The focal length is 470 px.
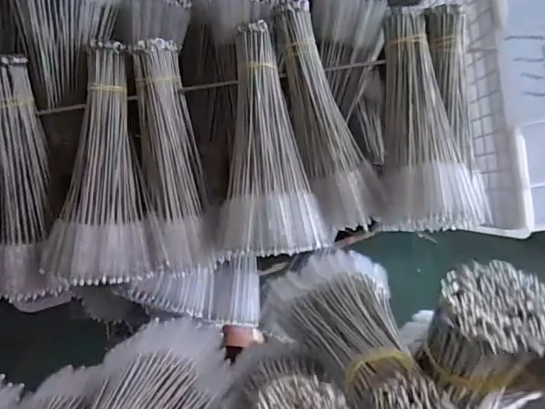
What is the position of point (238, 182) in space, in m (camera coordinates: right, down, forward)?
(-0.033, -0.022, 0.470)

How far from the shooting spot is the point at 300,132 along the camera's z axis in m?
0.50

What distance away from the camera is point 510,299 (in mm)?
210

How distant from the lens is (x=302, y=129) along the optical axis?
19.61 inches

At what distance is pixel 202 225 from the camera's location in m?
0.48

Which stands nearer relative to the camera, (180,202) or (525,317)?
(525,317)

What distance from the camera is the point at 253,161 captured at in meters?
0.47

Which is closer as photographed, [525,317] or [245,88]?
[525,317]

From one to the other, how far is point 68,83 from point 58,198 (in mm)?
120

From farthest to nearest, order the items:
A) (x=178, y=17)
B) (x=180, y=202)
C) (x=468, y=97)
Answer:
(x=468, y=97) → (x=178, y=17) → (x=180, y=202)

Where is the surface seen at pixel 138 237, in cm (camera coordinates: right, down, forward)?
(-13.3, 3.2, 46.9)

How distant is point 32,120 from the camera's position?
1.582 ft

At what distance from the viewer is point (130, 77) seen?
0.49 m

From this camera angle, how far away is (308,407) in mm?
212

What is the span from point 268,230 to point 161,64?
203 millimetres

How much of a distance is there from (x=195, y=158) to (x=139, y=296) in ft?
0.57

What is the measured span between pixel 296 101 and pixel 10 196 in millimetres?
308

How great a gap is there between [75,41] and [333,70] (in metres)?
0.27

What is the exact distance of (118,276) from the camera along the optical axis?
0.46 m

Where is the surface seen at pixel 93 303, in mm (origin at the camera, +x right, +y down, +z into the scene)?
(-279, 155, 739)

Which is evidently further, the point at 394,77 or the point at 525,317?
the point at 394,77

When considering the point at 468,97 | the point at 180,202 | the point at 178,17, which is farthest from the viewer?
the point at 468,97

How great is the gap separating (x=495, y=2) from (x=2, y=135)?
57.8 cm
